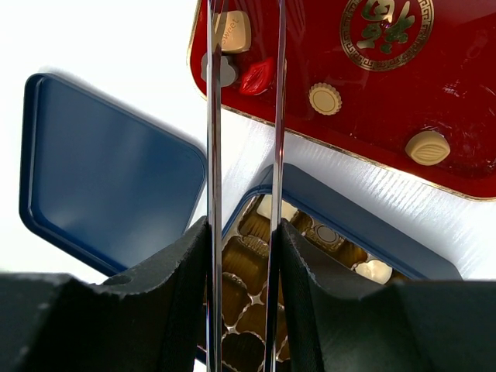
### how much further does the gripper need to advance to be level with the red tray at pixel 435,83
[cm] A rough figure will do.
9

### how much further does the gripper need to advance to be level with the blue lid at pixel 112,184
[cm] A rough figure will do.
11

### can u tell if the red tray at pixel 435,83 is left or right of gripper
right

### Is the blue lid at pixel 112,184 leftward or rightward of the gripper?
left

